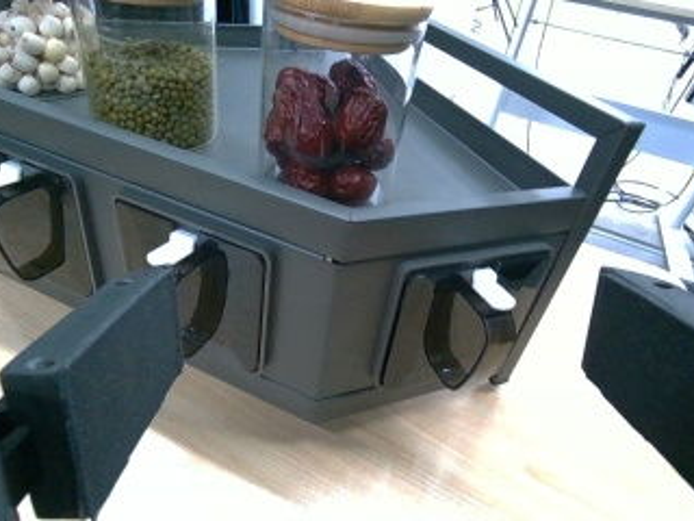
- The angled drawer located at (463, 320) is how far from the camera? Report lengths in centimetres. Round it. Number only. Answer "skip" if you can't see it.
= 22
